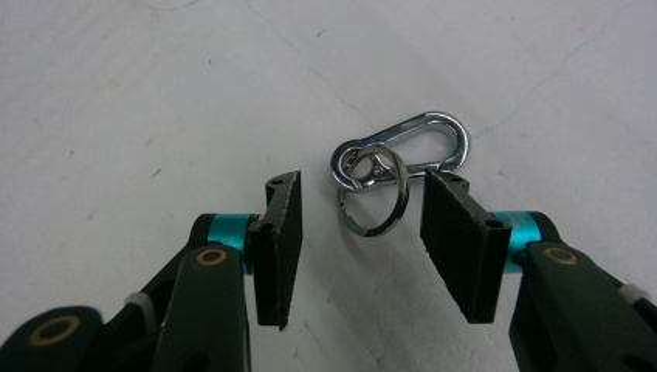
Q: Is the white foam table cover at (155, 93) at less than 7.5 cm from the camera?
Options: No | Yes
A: No
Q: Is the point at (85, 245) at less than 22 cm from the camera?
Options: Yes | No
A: Yes
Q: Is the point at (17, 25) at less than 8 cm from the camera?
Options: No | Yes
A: No
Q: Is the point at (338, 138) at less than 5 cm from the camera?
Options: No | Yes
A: No
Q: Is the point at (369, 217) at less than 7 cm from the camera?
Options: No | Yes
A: No
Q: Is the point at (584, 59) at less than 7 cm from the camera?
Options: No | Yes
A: No
